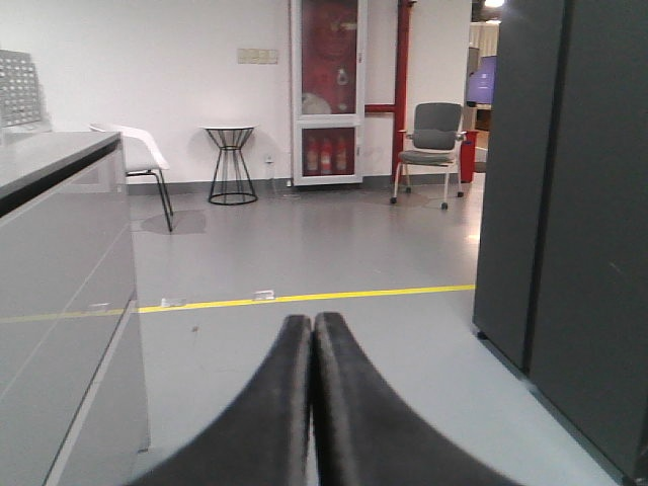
Give me the difference in range between the point at 583,339 and the grey cabinet at 51,303, the first being farther. Reply in plain English.

The distance from the camera to the point at 583,339 exceeds that to the grey cabinet at 51,303 by 2 feet.

how far between the point at 583,339 and the grey cabinet at 51,303
Reply in plain English.

As the crow flies, the point at 583,339 to the grey cabinet at 51,303 is 4 feet.

Give me the range from the camera to the point at 211,238. Reply in plain English.

Seen from the camera, the point at 211,238 lies at a depth of 11 feet.

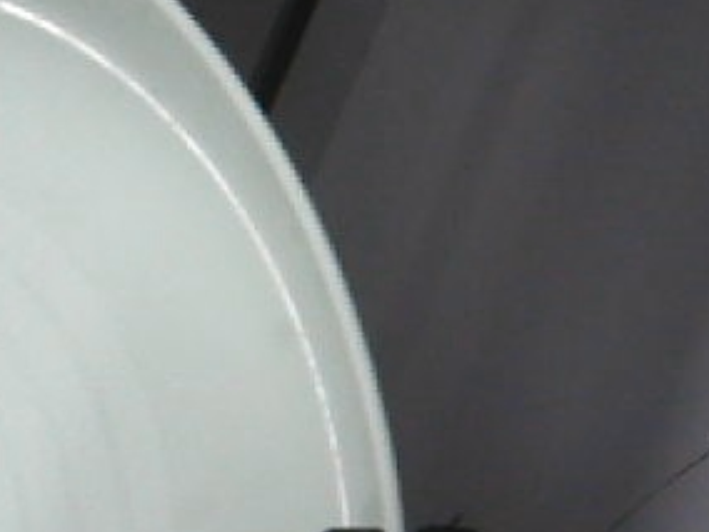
how far between the point at 557,480 and the point at 263,463
Reply in plain English.

As the crow flies, the point at 557,480 to the point at 263,463 is 3 feet.

Give me the range from the camera to the point at 433,43. Reply in plain English.

Seen from the camera, the point at 433,43 lies at a depth of 4 feet.

